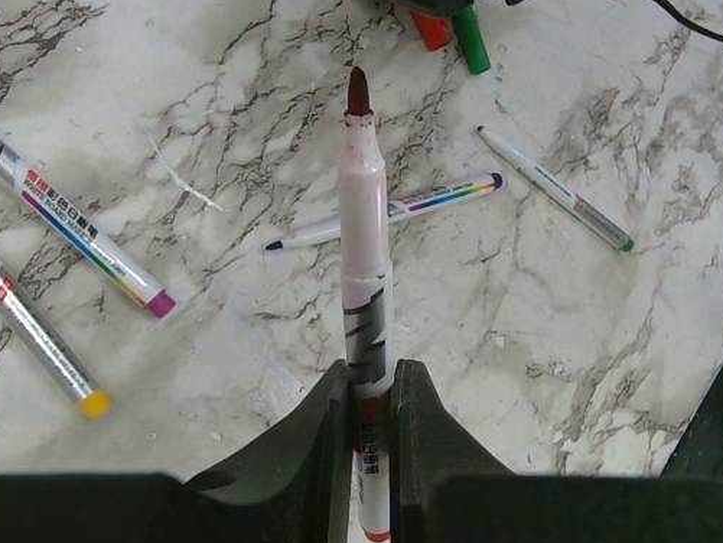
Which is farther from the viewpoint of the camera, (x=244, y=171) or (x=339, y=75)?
(x=339, y=75)

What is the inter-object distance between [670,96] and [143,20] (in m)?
0.350

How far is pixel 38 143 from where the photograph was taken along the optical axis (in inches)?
8.42

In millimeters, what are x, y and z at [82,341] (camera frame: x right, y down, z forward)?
(-101, 26, 211)

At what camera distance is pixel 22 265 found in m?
0.206

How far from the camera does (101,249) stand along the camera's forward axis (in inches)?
8.23

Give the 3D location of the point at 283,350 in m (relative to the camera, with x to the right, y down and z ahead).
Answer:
(-0.033, 0.034, 0.244)

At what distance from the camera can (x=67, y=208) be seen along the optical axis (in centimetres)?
20.6

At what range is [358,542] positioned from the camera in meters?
0.245

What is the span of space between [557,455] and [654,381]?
9.8 cm

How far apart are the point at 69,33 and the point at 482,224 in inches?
7.92

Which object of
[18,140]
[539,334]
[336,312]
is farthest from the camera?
[539,334]

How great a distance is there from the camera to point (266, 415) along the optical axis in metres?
0.236

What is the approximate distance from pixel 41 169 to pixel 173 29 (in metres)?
0.079

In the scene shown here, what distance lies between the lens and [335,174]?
0.267 m

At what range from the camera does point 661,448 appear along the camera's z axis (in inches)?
13.63

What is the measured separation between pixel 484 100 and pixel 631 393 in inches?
7.89

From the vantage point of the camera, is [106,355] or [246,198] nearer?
[106,355]

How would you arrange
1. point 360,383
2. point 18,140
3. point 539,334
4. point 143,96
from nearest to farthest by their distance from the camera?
point 360,383, point 18,140, point 143,96, point 539,334

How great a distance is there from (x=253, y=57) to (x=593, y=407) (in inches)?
10.35

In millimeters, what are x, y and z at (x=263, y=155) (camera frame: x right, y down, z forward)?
(-42, -50, 252)

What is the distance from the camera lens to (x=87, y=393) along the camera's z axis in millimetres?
200

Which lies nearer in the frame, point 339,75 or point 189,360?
point 189,360
